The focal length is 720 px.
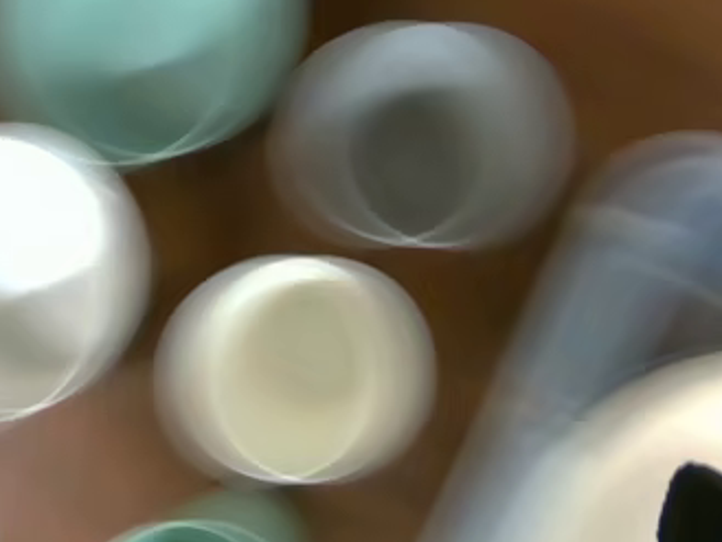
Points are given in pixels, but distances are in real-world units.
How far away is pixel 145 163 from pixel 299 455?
15.4cm

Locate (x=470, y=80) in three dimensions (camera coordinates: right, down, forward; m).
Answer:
(0.050, -0.088, 0.327)

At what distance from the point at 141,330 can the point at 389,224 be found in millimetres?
126

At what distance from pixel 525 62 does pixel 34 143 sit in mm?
224

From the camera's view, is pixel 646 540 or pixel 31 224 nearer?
pixel 646 540

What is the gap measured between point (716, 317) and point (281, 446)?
7.89 inches

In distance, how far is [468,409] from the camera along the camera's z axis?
32.3cm

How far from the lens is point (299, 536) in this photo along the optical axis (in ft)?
1.073

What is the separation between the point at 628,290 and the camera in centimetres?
31.8

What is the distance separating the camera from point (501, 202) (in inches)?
12.79

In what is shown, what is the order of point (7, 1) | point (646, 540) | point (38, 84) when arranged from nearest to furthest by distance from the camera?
point (646, 540) → point (7, 1) → point (38, 84)

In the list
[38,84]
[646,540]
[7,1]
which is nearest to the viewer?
[646,540]

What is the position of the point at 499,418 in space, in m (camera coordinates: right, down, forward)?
(0.061, 0.065, 0.322)

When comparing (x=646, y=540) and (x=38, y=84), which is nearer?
(x=646, y=540)

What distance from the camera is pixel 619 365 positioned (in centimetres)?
31.7

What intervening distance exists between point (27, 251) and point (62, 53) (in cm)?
9.7

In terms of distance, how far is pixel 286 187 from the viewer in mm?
330

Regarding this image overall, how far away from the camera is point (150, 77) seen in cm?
33.4

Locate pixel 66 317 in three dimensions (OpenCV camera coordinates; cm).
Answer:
(-14.0, 2.2, 33.3)

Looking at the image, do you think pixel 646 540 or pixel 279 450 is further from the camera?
pixel 279 450

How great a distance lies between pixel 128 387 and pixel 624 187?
0.802 ft

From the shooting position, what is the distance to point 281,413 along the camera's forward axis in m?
0.325

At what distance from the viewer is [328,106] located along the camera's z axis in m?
0.330
